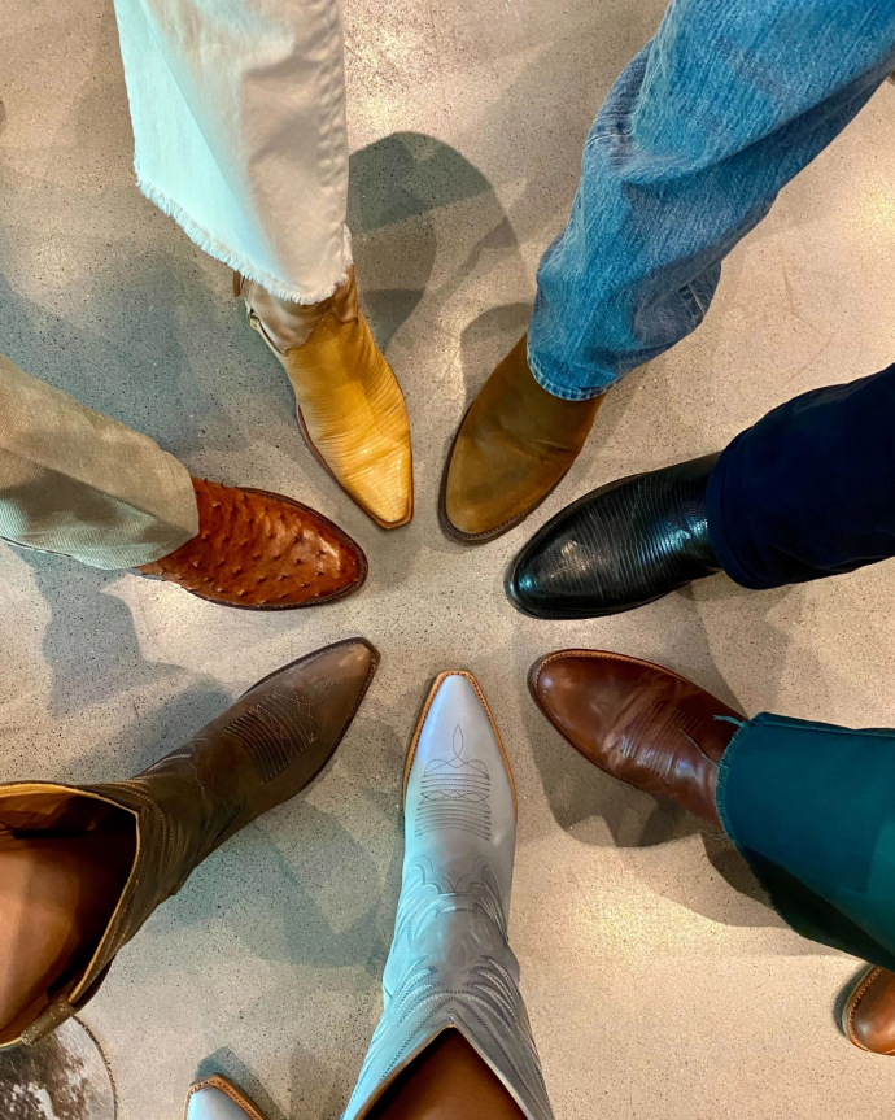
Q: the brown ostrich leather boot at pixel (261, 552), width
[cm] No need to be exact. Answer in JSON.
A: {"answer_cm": 11}
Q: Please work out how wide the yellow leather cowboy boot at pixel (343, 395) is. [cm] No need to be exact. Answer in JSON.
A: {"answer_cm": 9}
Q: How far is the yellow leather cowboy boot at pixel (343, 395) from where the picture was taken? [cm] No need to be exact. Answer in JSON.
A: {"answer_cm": 65}
